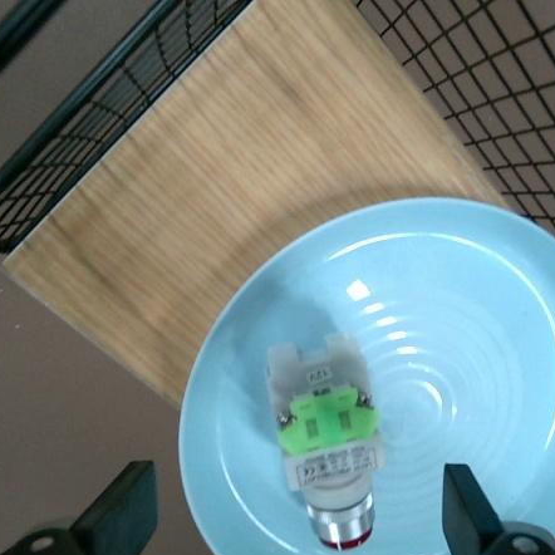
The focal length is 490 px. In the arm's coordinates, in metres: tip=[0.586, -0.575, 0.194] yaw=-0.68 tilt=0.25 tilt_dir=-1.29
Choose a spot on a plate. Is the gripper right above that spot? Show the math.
Plate: at (490, 325)
Spot straight below the gripper: (295, 471)
Gap right in the image: about 0.089 m
Gap up in the image: about 0.041 m
Image right, in the arm's axes = (cos(yaw), sin(yaw)) = (cos(-0.68), sin(-0.68)) = (0.778, -0.629)
Image up, in the arm's axes = (-sin(yaw), cos(yaw)) = (0.629, 0.778)
Move = gap right * image right + gap up * image up = 0.089 * (0.778, -0.629) + 0.041 * (0.629, 0.778) = (0.095, -0.024) m
New position = tip + move = (0.586, -0.575) + (0.095, -0.024) = (0.681, -0.599) m
Length of the move = sqrt(0.095^2 + (-0.024)^2) = 0.098 m
Lined up (within 0.02 m)? 0.098 >= 0.02, so no
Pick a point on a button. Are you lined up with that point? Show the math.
Button: at (328, 433)
Spot straight below the gripper: (295, 471)
Gap right in the image: about 0.012 m
Gap up in the image: about 0.014 m
Image right, in the arm's axes = (cos(yaw), sin(yaw)) = (cos(-0.68), sin(-0.68)) = (0.778, -0.629)
Image up, in the arm's axes = (-sin(yaw), cos(yaw)) = (0.629, 0.778)
Move = gap right * image right + gap up * image up = 0.012 * (0.778, -0.629) + 0.014 * (0.629, 0.778) = (0.018, 0.003) m
New position = tip + move = (0.586, -0.575) + (0.018, 0.003) = (0.604, -0.572) m
Length of the move = sqrt(0.018^2 + 0.003^2) = 0.018 m
Lined up (within 0.02 m)? 0.018 < 0.02, so yes
